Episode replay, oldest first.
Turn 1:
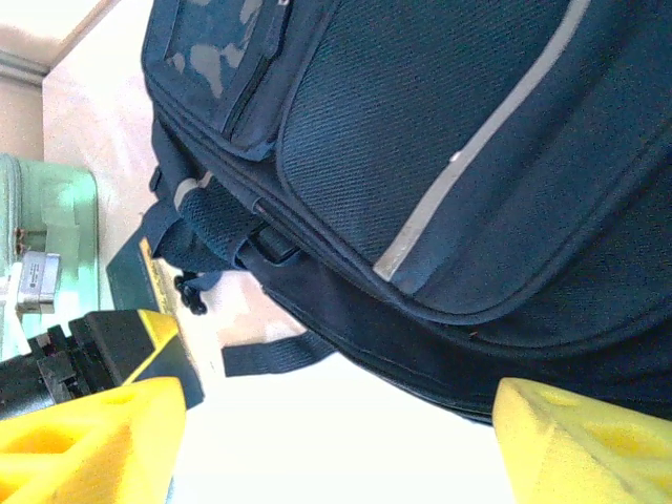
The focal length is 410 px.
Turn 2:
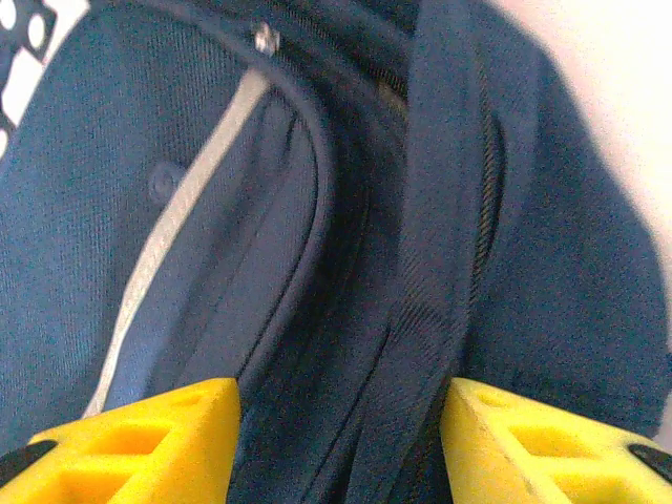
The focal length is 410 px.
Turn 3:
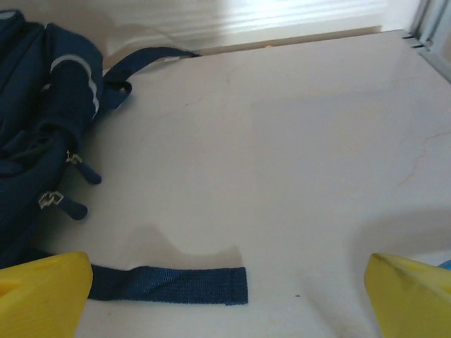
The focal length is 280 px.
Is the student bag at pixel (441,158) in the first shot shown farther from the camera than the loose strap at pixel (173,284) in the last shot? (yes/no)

no

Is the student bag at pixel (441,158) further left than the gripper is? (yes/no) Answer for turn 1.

no

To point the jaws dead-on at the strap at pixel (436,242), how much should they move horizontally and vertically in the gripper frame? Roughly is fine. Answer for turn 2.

2cm to the right, 4cm up

